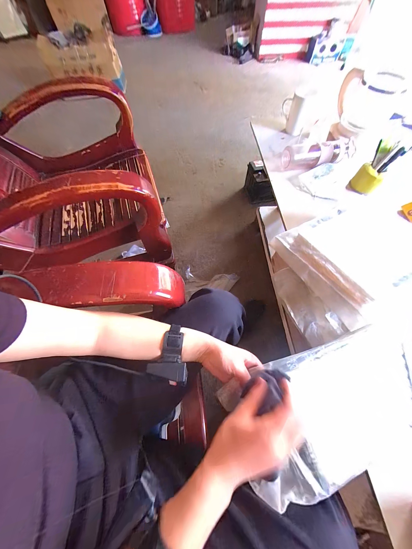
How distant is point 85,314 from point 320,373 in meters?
0.433

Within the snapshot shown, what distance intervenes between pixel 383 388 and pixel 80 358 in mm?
567

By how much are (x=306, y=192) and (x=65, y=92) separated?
3.252ft

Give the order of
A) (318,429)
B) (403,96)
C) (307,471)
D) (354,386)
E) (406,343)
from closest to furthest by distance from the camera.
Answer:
(307,471) < (318,429) < (354,386) < (406,343) < (403,96)

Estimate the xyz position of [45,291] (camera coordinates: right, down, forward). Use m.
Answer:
(-0.285, 0.031, 0.346)

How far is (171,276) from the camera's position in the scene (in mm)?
442

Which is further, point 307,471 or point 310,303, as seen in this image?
point 310,303

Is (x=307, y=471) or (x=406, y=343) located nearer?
(x=307, y=471)

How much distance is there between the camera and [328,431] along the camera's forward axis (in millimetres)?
318

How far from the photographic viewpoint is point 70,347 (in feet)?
1.022

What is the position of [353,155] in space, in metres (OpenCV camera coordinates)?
(0.531, -0.427, 0.699)

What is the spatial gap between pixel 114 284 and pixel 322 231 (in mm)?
474

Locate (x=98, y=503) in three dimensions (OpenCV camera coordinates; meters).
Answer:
(-0.152, 0.324, 0.275)

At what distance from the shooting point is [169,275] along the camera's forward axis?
440 millimetres

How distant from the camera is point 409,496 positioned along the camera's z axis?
1.065ft

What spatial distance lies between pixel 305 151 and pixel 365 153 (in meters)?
0.219

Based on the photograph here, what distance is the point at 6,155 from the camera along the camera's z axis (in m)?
0.855

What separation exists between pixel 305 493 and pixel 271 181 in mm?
773

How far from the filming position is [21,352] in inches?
10.15

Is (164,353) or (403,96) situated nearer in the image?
(164,353)

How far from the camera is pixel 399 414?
0.356 meters

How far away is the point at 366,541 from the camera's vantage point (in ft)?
1.992

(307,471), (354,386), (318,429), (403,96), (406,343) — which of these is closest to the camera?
(307,471)
